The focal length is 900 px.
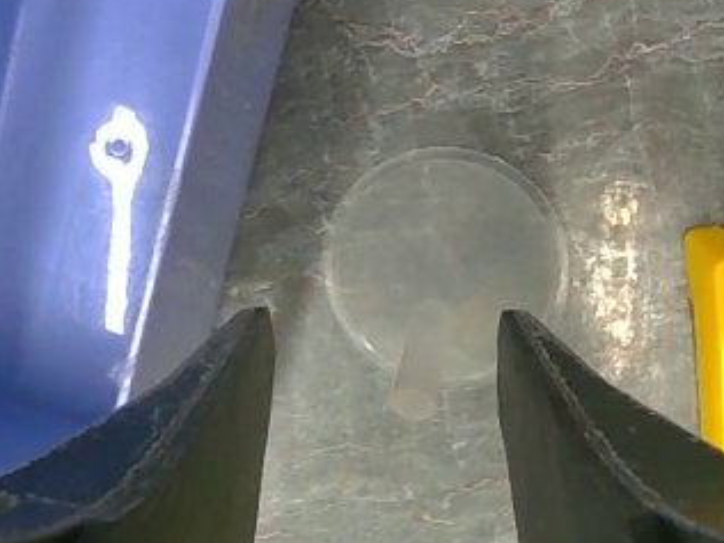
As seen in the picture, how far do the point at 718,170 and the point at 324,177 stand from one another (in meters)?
0.10

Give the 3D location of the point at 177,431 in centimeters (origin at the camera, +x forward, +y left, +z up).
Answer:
(9.7, 1.9, -1.7)

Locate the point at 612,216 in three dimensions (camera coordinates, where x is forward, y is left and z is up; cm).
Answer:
(22.4, -6.3, 1.4)

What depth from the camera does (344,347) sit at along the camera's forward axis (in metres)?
0.24

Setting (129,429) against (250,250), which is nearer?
(129,429)

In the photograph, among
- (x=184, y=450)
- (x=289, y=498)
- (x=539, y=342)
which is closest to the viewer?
(x=184, y=450)

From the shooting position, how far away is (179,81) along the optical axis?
0.23m

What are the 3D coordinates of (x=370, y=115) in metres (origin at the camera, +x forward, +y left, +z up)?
(0.228, -0.002, 0.040)

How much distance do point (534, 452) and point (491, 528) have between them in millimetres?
139

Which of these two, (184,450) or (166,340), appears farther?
(166,340)

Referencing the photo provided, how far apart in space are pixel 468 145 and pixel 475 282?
1.40 inches

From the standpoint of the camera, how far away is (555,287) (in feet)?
0.75

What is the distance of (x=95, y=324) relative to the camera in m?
0.25

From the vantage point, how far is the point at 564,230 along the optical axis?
226 millimetres

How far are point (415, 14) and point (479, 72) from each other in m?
0.02

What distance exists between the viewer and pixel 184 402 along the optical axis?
0.11 m

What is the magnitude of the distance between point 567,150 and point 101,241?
0.13 meters

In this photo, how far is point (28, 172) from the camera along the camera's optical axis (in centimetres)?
24.4

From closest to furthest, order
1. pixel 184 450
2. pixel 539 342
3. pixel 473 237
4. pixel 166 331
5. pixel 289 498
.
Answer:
pixel 184 450, pixel 539 342, pixel 166 331, pixel 473 237, pixel 289 498

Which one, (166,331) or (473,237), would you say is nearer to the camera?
(166,331)

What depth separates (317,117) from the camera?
230 millimetres

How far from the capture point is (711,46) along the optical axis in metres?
0.21

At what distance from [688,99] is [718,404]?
0.07 metres
